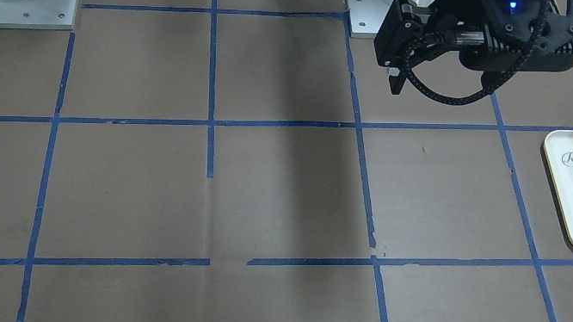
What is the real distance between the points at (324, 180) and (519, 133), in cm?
34.0
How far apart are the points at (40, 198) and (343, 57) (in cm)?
55.5
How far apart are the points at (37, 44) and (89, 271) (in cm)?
43.7
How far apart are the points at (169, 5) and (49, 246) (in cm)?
49.5
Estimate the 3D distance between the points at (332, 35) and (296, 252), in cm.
42.8
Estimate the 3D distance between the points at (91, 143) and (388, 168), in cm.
46.9
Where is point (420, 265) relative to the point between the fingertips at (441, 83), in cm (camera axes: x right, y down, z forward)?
5.7, 22.0, 28.5
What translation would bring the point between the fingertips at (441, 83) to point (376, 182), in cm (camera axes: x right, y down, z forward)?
0.7, 10.1, 35.2
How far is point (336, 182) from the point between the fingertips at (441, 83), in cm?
36.7
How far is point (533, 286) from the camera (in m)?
0.860
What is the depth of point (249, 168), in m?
0.934
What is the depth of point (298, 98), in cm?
100.2
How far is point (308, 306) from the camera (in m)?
0.828
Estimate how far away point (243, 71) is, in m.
1.029
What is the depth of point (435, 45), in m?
0.507
